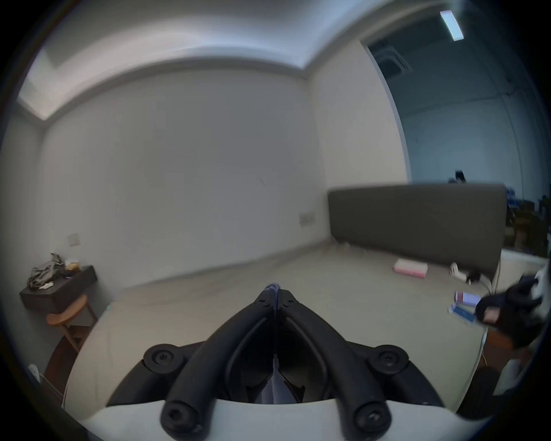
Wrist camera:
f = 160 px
Input: Range to the point at x=308, y=141?
Output: 1.47 metres
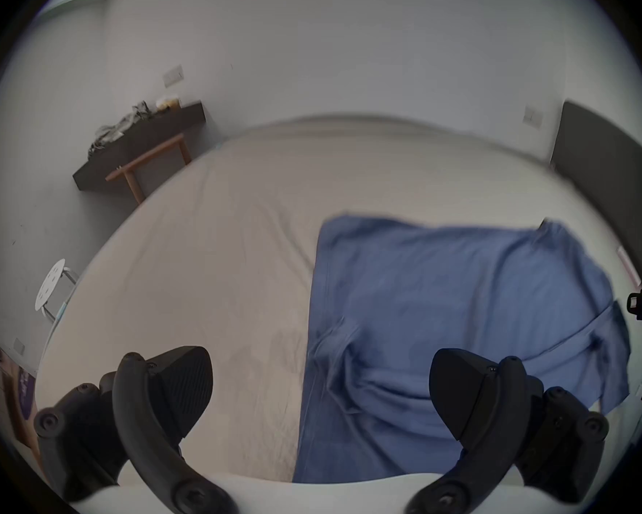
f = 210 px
Input: Range to the point at x=365, y=412?
Output: 0.14 metres
